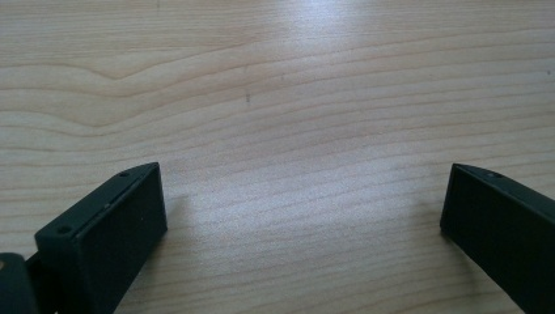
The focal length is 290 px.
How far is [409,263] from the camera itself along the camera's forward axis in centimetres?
9.2

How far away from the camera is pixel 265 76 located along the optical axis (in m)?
0.126

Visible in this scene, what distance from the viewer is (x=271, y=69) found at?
0.127 meters

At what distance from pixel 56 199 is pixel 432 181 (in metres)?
0.137

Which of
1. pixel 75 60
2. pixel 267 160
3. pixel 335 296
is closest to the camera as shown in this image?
pixel 335 296

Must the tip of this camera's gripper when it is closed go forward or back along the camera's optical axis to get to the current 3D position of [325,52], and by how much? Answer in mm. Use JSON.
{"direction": "forward", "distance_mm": 18}

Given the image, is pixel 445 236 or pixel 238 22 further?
pixel 238 22

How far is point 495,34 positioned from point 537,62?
0.073ft

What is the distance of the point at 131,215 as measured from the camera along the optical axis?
69 mm

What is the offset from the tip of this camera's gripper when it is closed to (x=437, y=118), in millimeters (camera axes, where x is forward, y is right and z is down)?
(3, 57, -23)

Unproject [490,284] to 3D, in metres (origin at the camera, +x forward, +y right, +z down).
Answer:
(0.090, 0.068, 0.041)

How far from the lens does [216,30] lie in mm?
138

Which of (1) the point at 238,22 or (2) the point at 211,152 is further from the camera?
(1) the point at 238,22

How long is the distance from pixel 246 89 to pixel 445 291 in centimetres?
10.3

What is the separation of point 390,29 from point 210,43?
0.088 m

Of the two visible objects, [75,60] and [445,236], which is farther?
[75,60]

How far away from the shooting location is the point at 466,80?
0.125 meters

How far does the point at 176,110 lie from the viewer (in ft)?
0.386

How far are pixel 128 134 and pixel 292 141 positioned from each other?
0.214 feet

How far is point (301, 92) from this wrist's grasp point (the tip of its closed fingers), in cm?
3.6

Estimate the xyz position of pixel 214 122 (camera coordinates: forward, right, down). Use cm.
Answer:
(11.6, -2.6, -1.4)

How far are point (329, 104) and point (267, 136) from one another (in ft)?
0.099

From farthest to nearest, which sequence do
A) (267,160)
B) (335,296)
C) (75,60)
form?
1. (75,60)
2. (267,160)
3. (335,296)

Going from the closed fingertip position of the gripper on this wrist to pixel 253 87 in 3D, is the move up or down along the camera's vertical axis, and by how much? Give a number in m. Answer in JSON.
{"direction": "up", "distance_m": 0.038}

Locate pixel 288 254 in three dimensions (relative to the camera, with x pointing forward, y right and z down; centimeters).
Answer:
(9.4, 0.4, 3.2)

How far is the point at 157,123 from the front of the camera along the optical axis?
4.53 inches

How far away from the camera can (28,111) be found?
0.385ft
